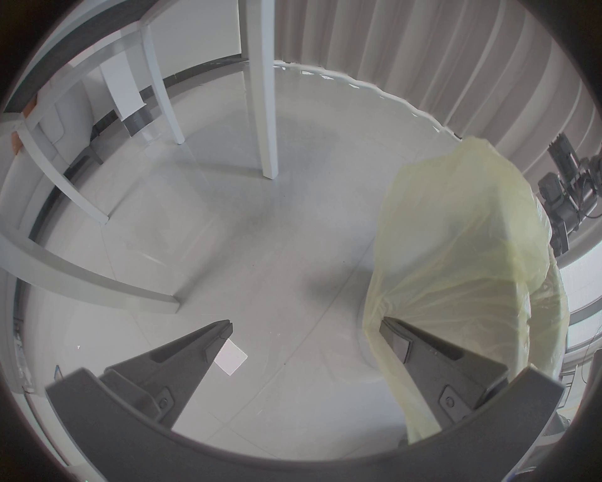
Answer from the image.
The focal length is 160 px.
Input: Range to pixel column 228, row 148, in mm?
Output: ~397 mm.
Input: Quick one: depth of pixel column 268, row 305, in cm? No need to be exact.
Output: ~25 cm.
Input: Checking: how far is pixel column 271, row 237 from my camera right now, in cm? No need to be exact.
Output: ~30 cm.
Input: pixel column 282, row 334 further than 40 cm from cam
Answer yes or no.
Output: No.
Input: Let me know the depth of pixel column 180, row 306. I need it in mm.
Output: ~232 mm.
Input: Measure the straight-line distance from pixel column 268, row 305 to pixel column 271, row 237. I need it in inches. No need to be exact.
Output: ~5 in.
